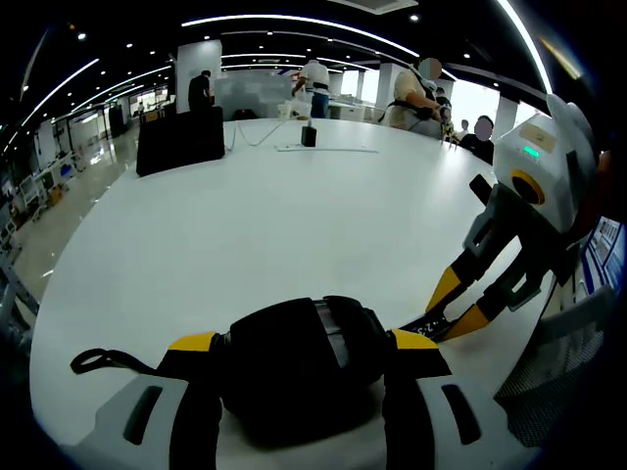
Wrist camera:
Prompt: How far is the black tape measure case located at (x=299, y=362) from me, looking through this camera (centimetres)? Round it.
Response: 7

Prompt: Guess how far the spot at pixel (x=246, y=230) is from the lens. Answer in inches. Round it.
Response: 9

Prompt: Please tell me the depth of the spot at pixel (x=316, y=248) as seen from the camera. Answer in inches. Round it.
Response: 9

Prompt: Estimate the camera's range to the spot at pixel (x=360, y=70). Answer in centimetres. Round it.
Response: 491

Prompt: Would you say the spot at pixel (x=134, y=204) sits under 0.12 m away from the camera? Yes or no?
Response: no

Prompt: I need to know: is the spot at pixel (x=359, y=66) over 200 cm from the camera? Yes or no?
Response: yes

